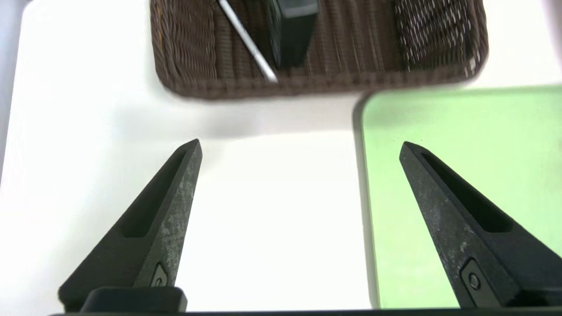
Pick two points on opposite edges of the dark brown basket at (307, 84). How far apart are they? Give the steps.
Actual size ~ 29.4 cm
Edges: (153, 49), (487, 49)
Size in pixels = 487 - 153 = 334 px
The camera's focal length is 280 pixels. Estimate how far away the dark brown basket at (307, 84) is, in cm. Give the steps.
Depth = focal length * actual size / size in pixels = 280 * 29.4 / 334 = 24.6 cm
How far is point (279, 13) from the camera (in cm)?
24.3
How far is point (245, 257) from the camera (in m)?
0.31
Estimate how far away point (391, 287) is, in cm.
30.2
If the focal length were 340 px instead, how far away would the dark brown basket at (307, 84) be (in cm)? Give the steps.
Depth = focal length * actual size / size in pixels = 340 * 29.4 / 334 = 29.9 cm
